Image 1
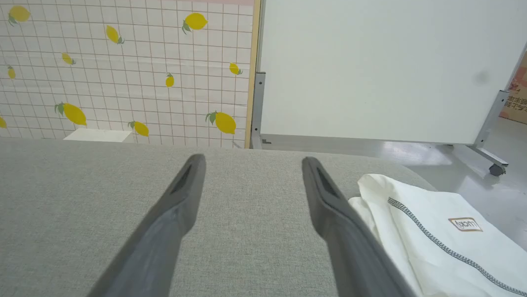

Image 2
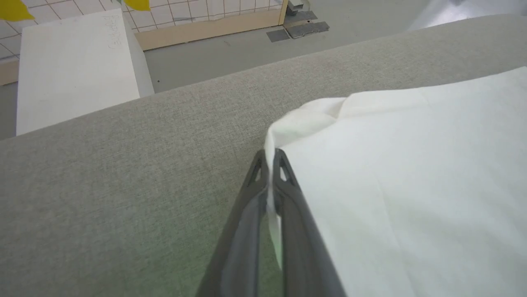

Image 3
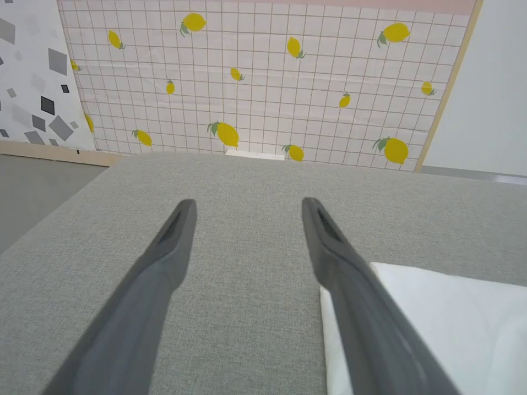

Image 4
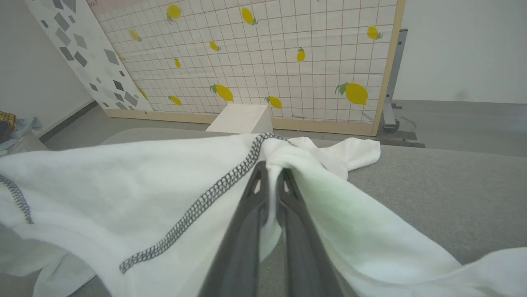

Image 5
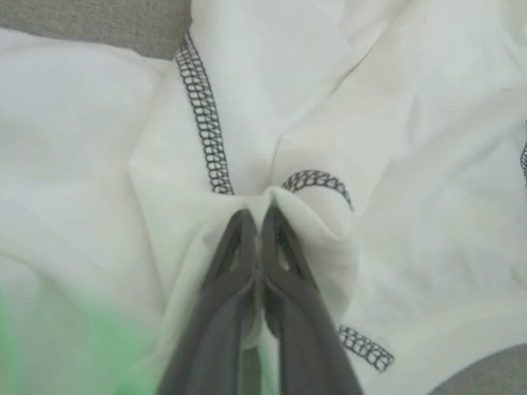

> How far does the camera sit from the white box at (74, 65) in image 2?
roughly 0.405 metres
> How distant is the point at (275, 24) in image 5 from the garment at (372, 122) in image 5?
roughly 0.070 metres
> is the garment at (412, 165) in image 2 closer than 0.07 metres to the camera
nope
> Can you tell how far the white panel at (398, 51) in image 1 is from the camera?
roughly 1.024 metres
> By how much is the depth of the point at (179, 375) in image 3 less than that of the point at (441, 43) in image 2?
0.041 metres
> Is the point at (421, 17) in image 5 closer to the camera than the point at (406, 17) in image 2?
yep
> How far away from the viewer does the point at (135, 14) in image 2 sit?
roughly 0.503 metres
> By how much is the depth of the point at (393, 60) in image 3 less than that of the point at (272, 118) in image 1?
0.317 metres
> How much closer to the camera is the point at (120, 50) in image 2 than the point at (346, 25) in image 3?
0.341 metres
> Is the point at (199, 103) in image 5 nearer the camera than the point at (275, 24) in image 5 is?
yep
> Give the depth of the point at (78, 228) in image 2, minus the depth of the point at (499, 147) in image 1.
-1.375 metres
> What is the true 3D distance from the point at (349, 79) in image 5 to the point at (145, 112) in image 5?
roughly 0.116 metres
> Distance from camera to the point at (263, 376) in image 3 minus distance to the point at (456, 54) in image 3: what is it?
roughly -0.592 metres
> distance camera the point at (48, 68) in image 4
roughly 1.364 metres
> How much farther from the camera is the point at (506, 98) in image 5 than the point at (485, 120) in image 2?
0.102 metres
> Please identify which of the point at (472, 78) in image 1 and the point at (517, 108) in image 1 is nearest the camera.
the point at (472, 78) in image 1
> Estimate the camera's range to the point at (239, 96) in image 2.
roughly 0.164 metres
